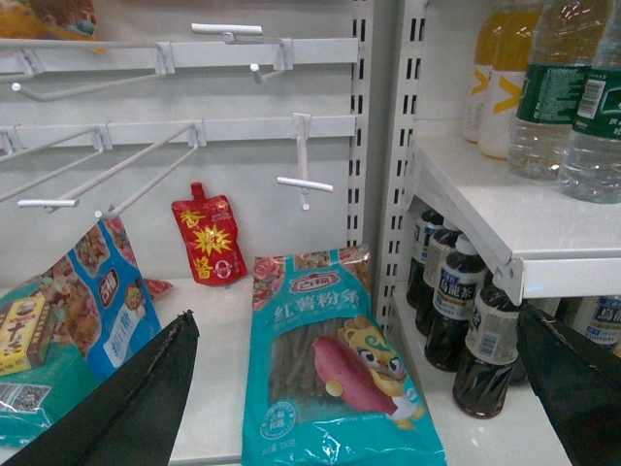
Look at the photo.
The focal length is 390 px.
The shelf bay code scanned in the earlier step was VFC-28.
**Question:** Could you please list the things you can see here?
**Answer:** I can see teal packets, a red pouch with a cap, a small yellow and red box, a blue and brown packet, dark bottles, clear bottles with green labels, yellow bottles, white shelves, metal hooks and dark gripper fingers.

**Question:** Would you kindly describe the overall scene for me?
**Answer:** This looks like a set of white store-style shelves with packaged goods and bottles on them. Colourful packets sit on the left and in the middle, with a row of empty hanging hooks above, while bottles stand on the right. Dark gripper fingers reach in from the lower edges of the picture.

**Question:** Using depth, how far is the red pouch seen at (208, 241) from the teal noodle packet seen at (335, 365) in centimeters? Just the number.
**Answer:** 31.1

**Question:** Tell me how far into the scene the spot at pixel (111, 28) sits, measured from the camera. Give it in centimeters. Just the number.
**Answer:** 48.4

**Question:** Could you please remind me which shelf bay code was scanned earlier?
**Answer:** It was VFC-28.

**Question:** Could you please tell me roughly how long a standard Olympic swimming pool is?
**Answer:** A standard Olympic swimming pool is 50 metres long.

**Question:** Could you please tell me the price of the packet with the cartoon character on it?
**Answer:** I'm sorry, but the photo doesn't show what that packet costs.

